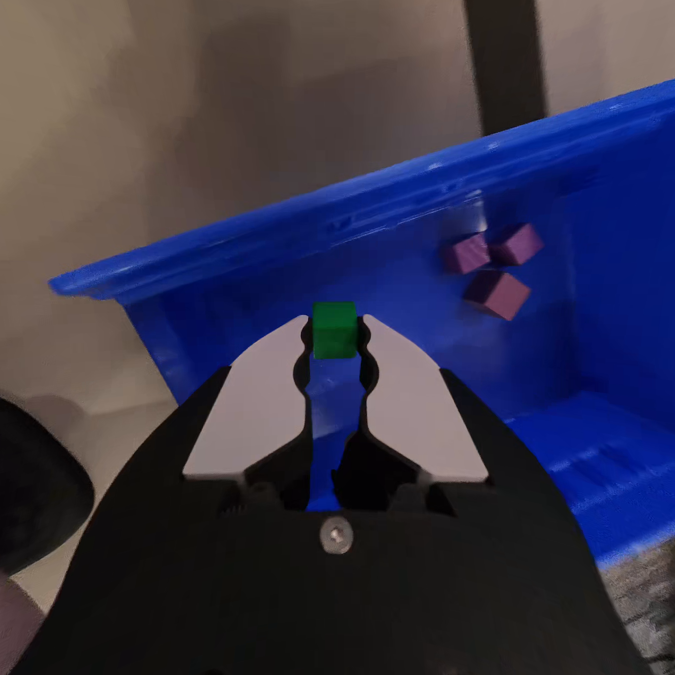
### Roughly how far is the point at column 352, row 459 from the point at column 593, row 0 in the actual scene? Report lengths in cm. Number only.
34.3

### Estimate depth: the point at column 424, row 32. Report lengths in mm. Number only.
166

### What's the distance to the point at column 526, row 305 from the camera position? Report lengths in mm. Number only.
220

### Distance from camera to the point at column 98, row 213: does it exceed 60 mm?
yep

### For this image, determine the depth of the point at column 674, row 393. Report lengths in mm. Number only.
186

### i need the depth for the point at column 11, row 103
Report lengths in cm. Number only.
14.1

